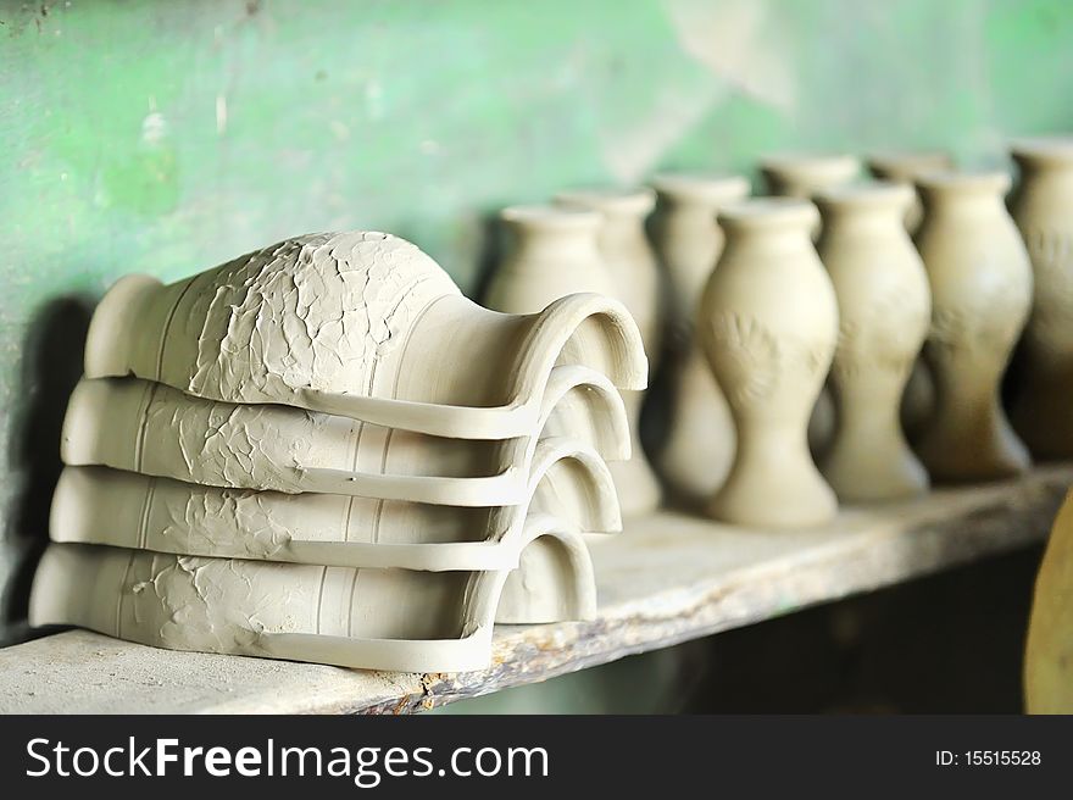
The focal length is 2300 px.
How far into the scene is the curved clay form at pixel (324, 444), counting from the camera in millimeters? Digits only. 856
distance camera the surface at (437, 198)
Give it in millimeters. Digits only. 1036
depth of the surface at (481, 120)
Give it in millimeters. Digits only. 1045
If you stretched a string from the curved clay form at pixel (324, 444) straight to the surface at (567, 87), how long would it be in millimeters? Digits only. 289
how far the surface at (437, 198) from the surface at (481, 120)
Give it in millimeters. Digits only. 42
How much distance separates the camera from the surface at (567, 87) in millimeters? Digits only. 1076
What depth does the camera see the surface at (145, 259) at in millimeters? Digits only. 952
